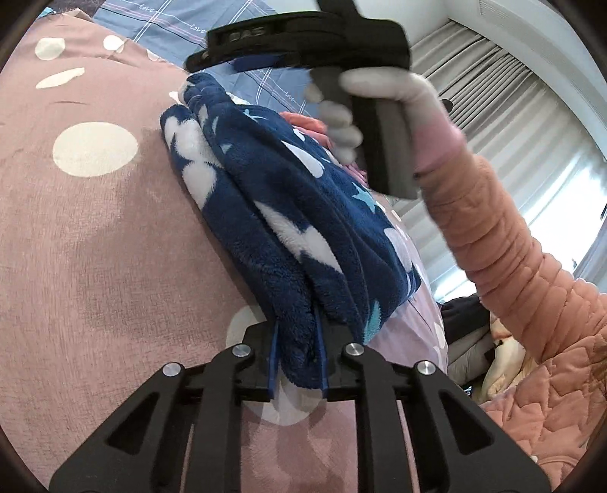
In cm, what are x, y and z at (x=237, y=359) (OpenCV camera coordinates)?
(-2.2, 3.9, 7.2)

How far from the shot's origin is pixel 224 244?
4.53 inches

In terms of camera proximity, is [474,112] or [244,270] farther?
[474,112]

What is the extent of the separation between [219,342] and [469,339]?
0.997m

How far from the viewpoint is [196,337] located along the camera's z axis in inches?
3.42

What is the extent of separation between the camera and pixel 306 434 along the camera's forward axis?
90mm

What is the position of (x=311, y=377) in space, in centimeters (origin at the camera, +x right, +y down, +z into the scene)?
(0.4, 5.9, 9.6)

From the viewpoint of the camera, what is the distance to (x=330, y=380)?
0.220ft

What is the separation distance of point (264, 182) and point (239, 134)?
0.040 metres

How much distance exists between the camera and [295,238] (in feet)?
0.348

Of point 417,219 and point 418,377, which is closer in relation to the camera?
point 418,377

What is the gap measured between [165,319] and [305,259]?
66 millimetres

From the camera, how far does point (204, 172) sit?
4.72 inches

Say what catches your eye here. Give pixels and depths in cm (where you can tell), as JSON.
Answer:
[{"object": "navy fleece garment", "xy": [288, 212], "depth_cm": 11.0}, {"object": "pink dotted bedcover", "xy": [95, 235]}, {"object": "blue plaid sheet", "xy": [213, 22]}, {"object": "folded pink garment", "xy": [307, 123], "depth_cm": 54.9}]

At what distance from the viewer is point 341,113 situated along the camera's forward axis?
13.0 centimetres

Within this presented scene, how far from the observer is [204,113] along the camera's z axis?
5.10 inches

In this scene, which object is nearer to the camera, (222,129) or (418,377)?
(418,377)

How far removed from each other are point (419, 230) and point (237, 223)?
1.457 m
